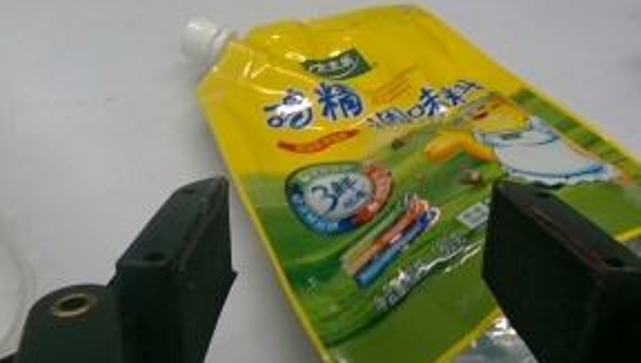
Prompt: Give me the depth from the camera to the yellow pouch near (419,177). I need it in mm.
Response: Around 171 millimetres

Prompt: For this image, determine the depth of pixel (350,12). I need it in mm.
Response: Around 277 millimetres

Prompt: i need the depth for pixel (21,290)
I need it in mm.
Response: Around 165 millimetres

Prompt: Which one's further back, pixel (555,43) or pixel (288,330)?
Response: Pixel (555,43)

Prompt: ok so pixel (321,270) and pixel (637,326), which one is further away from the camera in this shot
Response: Pixel (321,270)

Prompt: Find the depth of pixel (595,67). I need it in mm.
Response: Around 258 millimetres

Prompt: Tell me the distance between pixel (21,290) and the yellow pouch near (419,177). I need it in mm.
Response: Around 144 millimetres

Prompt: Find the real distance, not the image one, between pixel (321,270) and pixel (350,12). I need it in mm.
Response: Around 176 millimetres

